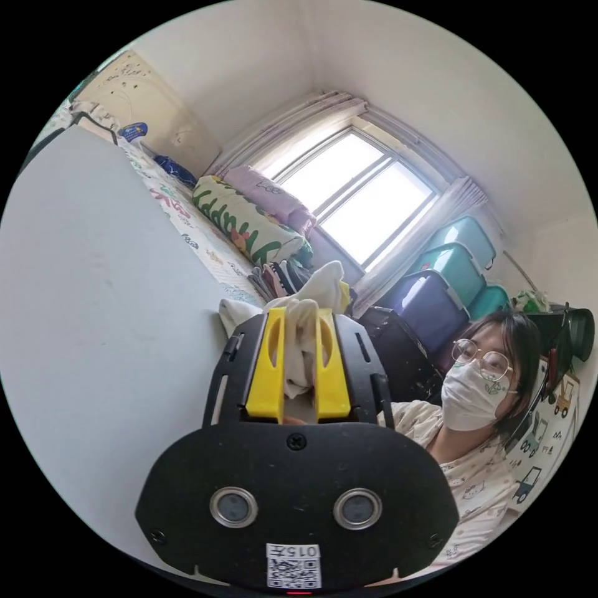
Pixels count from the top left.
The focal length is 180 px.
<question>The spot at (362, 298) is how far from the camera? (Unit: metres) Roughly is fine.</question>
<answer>Approx. 1.59 metres.</answer>
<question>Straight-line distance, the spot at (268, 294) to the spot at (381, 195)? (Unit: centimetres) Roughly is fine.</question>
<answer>Approx. 222 centimetres.</answer>
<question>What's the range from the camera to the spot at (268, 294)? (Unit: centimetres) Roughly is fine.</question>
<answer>Approx. 74 centimetres.</answer>
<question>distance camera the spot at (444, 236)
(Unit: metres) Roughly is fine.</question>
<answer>Approx. 1.23 metres.</answer>
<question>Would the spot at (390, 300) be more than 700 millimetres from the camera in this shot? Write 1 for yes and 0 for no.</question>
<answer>1</answer>
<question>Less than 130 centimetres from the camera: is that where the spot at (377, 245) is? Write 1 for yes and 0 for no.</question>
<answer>0</answer>
